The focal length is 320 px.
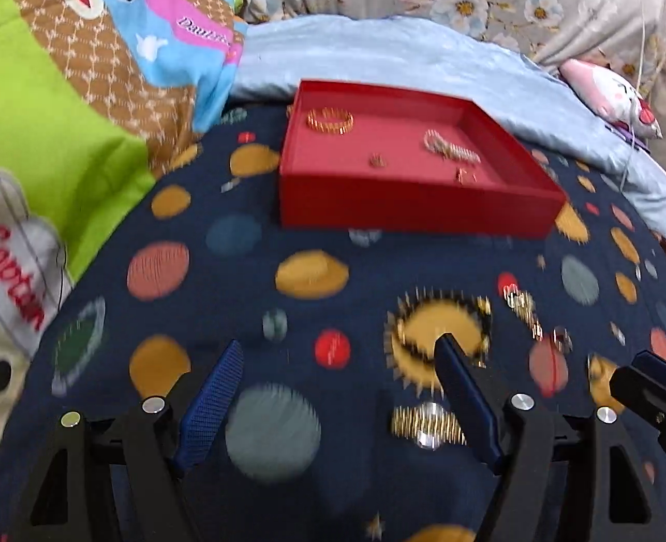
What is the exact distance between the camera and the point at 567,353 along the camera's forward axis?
0.177 metres

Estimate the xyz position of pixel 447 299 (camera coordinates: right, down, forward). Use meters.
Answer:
(0.076, 0.019, 0.200)

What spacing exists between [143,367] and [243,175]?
19.3 cm

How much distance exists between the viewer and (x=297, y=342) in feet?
0.567

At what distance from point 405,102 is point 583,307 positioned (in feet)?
1.075

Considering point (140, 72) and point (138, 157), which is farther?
point (140, 72)

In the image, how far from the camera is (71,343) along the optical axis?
0.148m

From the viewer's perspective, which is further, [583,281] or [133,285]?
[583,281]

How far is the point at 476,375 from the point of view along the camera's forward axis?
0.086m

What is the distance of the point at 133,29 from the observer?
284 millimetres

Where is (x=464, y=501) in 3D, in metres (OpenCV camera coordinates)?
(0.065, 0.116, 0.118)

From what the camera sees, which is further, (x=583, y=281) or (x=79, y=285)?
(x=583, y=281)

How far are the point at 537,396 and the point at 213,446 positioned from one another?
0.186 meters

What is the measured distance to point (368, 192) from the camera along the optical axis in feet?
0.684

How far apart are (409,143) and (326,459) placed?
1.096 ft

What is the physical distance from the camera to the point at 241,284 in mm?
197

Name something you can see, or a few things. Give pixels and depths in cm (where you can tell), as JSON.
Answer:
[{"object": "shallow red tray", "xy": [413, 213], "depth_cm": 22.4}, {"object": "pale blue blanket", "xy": [388, 52], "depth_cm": 59.2}, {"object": "bright cartoon-monkey quilt", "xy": [24, 87]}, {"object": "gold coiled band", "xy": [426, 423]}, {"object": "dark blue planet-print sheet", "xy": [242, 237], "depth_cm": 22.5}, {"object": "gold bangle", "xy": [329, 120]}]

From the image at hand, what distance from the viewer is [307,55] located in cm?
47.0
